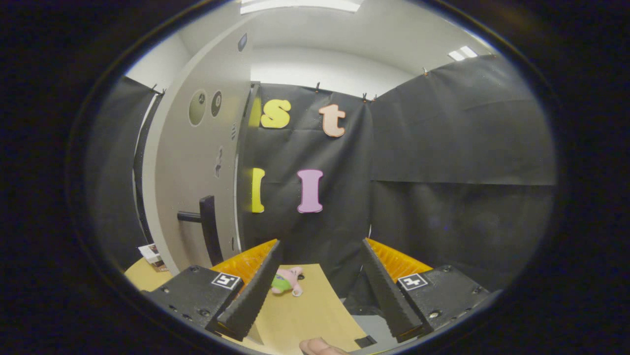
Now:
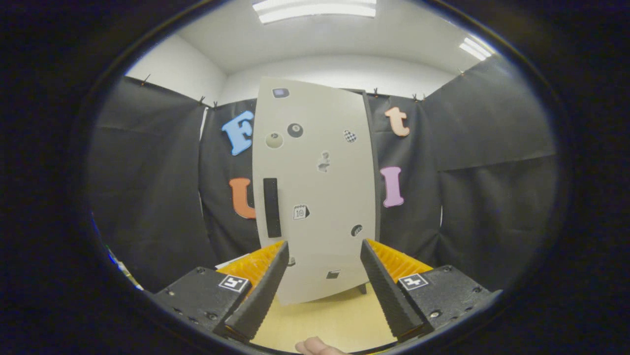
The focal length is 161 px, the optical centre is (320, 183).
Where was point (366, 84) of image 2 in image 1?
[312, 79]
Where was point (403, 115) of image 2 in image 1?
[341, 114]
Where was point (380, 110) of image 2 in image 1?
[315, 106]
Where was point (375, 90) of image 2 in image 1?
[317, 85]
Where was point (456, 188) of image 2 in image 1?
[388, 200]
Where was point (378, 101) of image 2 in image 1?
[317, 96]
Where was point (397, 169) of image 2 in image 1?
[319, 173]
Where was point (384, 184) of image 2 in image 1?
[300, 187]
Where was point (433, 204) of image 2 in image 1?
[360, 215]
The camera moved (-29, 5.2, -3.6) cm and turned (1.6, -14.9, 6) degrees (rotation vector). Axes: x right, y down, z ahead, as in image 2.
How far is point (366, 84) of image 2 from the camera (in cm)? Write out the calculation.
Match in image 1: (312, 79)
Lens distortion: too large to triangulate
Depth by eye: about 112.4 cm
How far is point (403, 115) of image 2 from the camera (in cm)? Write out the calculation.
Match in image 1: (341, 114)
Lens distortion: too large to triangulate
Depth by eye: about 104.7 cm
